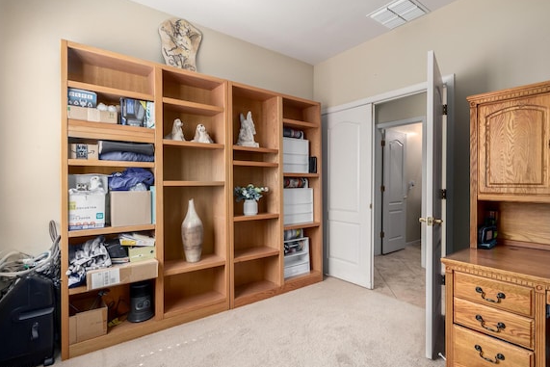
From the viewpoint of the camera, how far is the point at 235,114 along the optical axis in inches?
124

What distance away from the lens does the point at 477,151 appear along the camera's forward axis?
1930 millimetres

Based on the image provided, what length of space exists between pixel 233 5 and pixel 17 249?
2635mm

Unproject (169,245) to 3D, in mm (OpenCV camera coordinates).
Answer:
(-1006, 589, 2676)

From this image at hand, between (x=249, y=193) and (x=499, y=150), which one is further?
(x=249, y=193)

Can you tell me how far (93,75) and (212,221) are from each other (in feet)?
5.35

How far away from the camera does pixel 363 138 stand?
3.22m

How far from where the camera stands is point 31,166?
6.97 ft

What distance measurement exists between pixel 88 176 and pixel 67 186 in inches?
7.1

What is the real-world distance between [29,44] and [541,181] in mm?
3647

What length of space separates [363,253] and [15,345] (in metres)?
3.04

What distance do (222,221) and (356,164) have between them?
1.69 meters

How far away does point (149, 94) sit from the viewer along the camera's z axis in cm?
237

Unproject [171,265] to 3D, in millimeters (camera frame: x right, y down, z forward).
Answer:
(-916, 733, 2505)

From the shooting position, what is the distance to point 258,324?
242cm

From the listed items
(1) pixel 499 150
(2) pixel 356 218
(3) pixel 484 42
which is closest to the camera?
(1) pixel 499 150

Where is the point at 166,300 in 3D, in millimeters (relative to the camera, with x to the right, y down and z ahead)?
(-1029, 1107, 2659)

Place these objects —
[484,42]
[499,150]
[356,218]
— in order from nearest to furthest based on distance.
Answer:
[499,150]
[484,42]
[356,218]

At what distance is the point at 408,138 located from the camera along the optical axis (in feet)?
18.0

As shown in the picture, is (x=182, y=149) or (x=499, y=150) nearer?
(x=499, y=150)

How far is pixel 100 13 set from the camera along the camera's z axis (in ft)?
7.85

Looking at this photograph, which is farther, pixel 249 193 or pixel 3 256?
pixel 249 193

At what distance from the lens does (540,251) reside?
1814 mm
